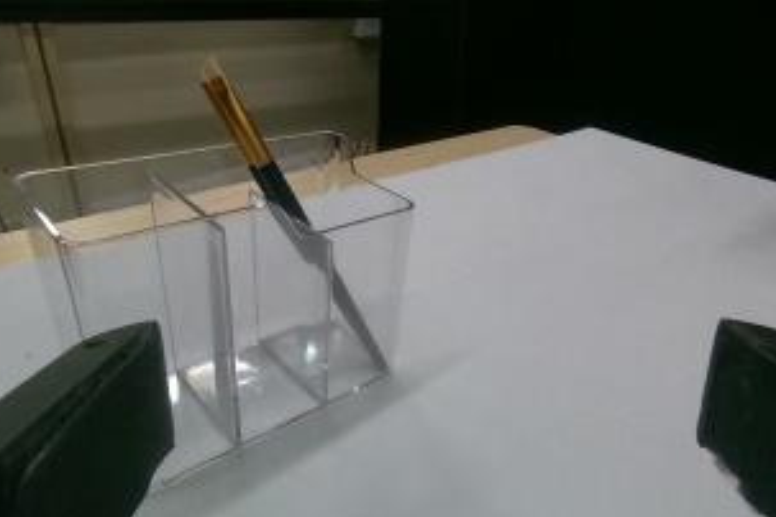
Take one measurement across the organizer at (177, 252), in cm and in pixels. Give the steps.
Real span ≈ 11.5 cm
Opposite edges: (200, 149), (281, 426)
Span in pixels = √((281 − 200)² + (426 − 149)²) = 289 px
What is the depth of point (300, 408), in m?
0.233
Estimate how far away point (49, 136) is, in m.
1.285
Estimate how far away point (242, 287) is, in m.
0.182
